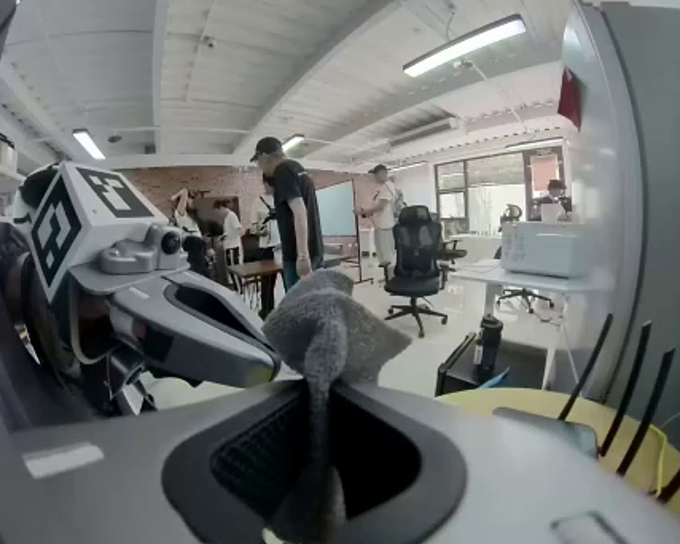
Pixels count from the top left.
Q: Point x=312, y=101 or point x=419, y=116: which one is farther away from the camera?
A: point x=419, y=116
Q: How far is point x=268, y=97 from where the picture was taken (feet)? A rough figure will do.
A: 9
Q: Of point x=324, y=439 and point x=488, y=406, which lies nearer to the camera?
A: point x=324, y=439
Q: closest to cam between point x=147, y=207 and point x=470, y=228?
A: point x=147, y=207
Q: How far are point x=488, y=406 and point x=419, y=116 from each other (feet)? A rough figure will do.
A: 14
